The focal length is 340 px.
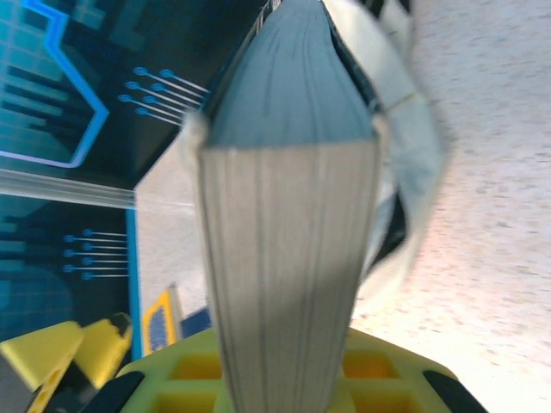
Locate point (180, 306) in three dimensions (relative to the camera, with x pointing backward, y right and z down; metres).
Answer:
(-0.619, -0.178, 0.178)

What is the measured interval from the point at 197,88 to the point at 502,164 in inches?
21.09

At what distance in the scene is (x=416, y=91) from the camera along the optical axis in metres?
0.32

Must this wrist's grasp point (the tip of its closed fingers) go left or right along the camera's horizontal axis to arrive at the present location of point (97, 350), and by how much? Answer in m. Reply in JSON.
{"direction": "left", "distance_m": 0.159}

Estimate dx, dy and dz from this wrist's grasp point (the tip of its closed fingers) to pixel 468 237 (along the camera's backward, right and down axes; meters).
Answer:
(-0.187, 0.159, -0.011)

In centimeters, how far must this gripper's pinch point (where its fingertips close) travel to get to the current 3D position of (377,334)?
27.0

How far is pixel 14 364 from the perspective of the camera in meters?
0.19

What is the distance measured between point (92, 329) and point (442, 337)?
0.30 meters

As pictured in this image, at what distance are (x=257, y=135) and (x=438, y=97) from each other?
0.33 m

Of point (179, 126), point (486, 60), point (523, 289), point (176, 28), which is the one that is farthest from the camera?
point (179, 126)

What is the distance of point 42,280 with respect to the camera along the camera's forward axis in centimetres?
72.2

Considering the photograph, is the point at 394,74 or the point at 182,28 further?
the point at 182,28

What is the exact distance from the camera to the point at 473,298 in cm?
27.1

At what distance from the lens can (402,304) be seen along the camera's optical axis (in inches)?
12.38

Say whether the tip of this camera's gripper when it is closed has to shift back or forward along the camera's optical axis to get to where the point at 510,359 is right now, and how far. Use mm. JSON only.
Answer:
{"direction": "forward", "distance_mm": 155}

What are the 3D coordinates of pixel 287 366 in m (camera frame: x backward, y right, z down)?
(-0.052, 0.002, 0.024)

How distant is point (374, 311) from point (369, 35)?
28.1cm

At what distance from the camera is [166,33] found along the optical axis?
52.9 cm

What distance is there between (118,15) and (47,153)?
383 millimetres

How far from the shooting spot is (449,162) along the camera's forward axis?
299 millimetres

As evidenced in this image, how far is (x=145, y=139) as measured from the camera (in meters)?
0.74

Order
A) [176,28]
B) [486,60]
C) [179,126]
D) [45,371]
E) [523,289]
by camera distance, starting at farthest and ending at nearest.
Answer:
[179,126] → [176,28] → [486,60] → [523,289] → [45,371]

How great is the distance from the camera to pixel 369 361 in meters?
0.07

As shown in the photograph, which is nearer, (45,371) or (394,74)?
(45,371)

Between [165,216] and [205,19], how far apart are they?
38.8 cm

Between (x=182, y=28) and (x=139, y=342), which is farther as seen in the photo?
(x=139, y=342)

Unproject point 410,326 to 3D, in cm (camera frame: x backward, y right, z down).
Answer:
(-30.6, 12.2, 10.7)
